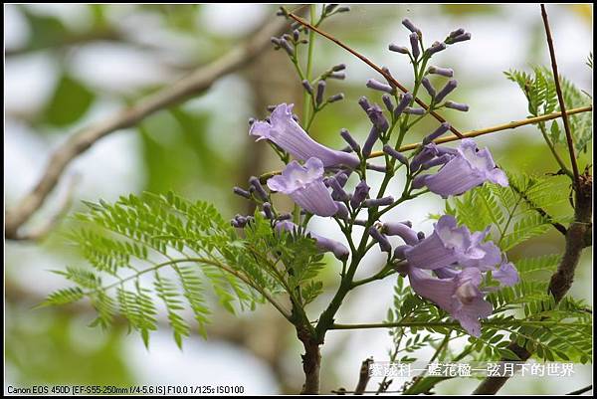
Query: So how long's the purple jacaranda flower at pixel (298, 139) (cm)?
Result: 4.6
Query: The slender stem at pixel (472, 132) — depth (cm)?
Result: 56.2
